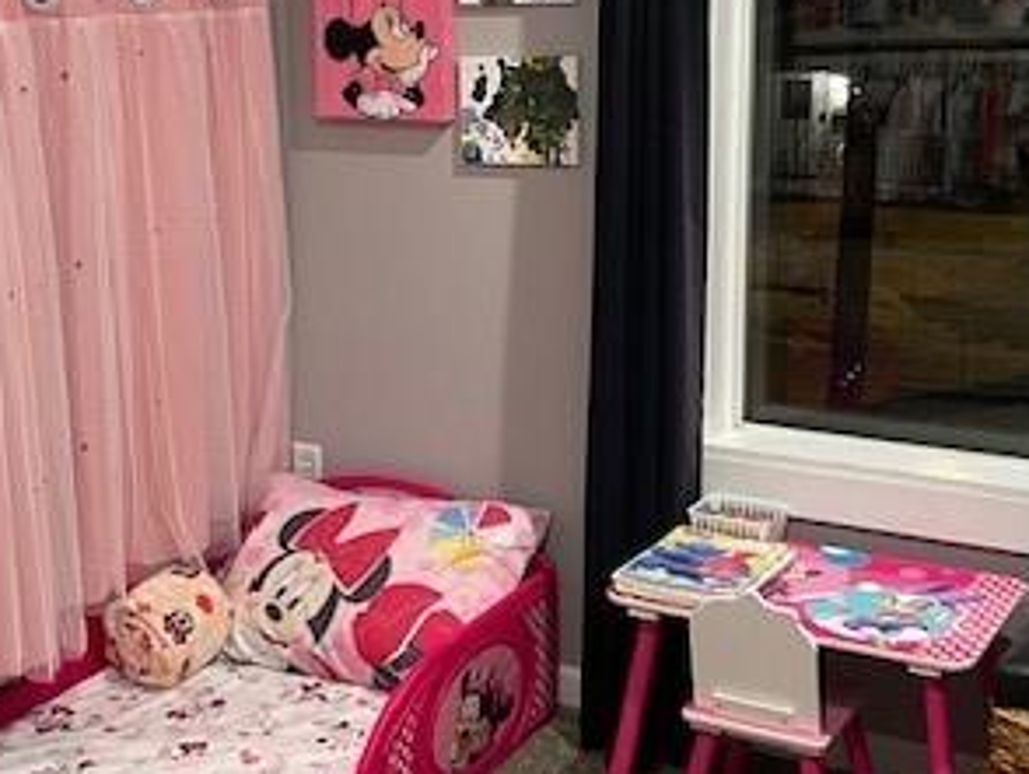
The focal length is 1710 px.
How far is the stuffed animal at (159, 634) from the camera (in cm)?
312.7
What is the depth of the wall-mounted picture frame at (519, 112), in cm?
323.6
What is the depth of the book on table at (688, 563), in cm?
285.5
